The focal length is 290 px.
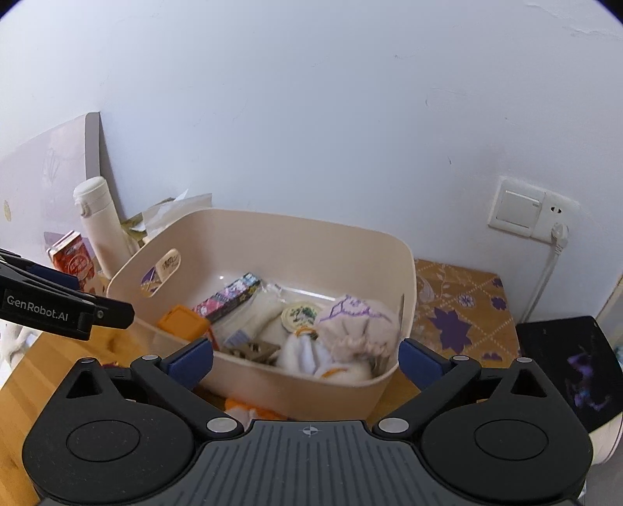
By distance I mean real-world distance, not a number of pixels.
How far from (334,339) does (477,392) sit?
17.9cm

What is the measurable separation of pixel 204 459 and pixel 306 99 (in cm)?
42.0

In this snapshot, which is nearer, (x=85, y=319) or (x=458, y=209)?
(x=85, y=319)

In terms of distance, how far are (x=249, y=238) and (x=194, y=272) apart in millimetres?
93

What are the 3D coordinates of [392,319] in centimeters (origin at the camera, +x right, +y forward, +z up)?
(6.7, 23.6, -4.1)

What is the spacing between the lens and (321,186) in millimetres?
436

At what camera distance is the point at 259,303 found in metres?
0.372

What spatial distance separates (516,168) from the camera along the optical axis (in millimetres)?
333

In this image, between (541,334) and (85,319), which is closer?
(85,319)

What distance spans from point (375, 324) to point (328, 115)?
29.7 centimetres

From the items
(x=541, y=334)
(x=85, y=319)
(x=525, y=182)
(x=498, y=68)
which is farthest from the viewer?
(x=541, y=334)

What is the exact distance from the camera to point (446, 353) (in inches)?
12.55

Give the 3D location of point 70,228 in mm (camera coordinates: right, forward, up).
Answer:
(-592, 529, 104)

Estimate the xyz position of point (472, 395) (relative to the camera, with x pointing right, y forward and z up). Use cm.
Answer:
(5.1, 7.6, -3.9)

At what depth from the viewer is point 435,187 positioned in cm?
39.1

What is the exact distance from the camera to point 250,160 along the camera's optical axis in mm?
437

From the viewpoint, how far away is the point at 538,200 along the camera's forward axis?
0.342 m

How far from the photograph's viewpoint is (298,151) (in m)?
0.412

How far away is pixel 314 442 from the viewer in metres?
0.053

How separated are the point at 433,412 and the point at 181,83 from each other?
1.711 ft

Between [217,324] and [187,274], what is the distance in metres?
0.083

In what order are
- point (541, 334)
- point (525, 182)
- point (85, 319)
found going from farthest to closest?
point (541, 334), point (525, 182), point (85, 319)
